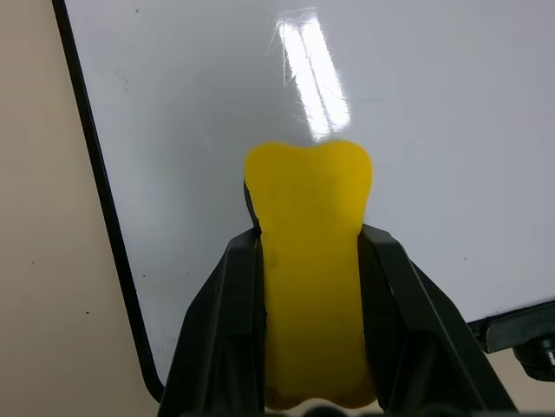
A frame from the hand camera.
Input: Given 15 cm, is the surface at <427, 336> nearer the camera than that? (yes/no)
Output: Yes
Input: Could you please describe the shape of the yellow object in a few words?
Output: Bone-like with a narrower middle
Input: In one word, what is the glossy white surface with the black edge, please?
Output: Whiteboard
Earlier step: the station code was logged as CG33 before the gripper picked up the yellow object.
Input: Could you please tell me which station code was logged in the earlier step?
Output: The station code logged was CG33.
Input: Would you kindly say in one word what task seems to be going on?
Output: Wiping
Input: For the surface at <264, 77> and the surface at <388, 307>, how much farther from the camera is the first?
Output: About 5.9 cm
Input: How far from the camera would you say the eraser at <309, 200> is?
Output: About 8.5 cm
